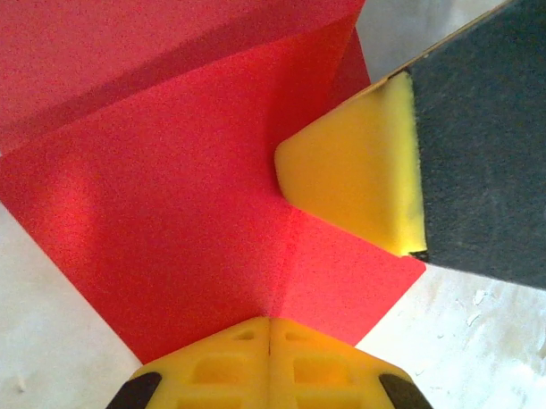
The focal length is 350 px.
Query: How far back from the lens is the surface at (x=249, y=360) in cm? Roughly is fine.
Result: about 7 cm
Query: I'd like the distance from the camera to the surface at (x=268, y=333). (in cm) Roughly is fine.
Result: about 8 cm
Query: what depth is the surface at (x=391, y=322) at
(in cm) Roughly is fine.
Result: about 13 cm
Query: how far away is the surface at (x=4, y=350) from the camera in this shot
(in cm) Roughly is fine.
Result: about 6 cm
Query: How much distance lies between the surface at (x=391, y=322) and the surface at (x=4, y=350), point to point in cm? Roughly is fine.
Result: about 11 cm
